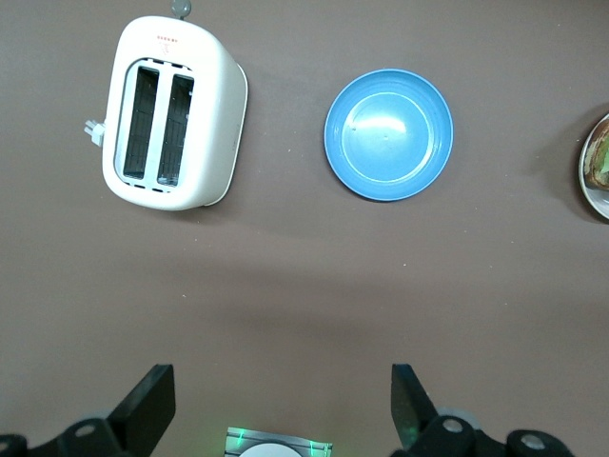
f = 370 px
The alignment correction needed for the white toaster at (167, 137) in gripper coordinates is 16.2 centimetres to the left and 15.3 centimetres up.
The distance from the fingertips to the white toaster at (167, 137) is 37.5 centimetres.
